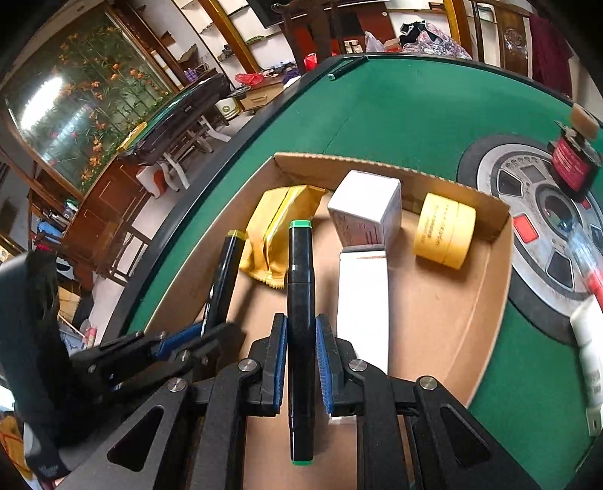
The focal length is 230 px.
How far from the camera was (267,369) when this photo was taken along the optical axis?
0.255ft

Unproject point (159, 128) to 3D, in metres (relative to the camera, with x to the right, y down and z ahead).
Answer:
(-0.866, -0.832, 1.092)

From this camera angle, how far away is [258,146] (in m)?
0.299

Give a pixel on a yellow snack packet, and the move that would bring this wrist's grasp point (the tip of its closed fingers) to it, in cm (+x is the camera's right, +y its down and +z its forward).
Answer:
(271, 233), offset (-2.0, -5.6, 3.1)

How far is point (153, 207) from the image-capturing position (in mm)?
2145

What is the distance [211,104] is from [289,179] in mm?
1645

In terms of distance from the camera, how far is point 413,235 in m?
0.150

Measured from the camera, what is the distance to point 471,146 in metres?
0.167

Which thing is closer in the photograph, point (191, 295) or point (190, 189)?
point (191, 295)

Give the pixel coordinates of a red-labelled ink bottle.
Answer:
[572, 166]

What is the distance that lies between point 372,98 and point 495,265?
28.8 cm

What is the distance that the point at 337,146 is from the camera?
234mm

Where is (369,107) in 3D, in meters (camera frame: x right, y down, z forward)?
(0.098, -0.207, 0.254)

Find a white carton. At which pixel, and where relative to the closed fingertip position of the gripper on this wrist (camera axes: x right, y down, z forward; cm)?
[367,212], offset (3.6, -6.2, -1.1)

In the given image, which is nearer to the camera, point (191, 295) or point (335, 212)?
point (335, 212)

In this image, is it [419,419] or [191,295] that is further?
[191,295]

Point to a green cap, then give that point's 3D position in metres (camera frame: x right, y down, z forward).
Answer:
(300, 287), at (0.001, 0.014, 0.121)

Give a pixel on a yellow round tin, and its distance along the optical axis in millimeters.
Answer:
[444, 233], 107 millimeters

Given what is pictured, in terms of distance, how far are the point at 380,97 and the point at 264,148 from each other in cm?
19.0

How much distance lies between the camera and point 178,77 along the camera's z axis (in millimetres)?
2055

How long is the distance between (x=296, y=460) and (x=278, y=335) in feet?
0.253

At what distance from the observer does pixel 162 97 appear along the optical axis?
2029 millimetres

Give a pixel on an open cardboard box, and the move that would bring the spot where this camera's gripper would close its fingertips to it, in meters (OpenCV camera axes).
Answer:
[486, 272], offset (0.123, -0.029, -0.014)
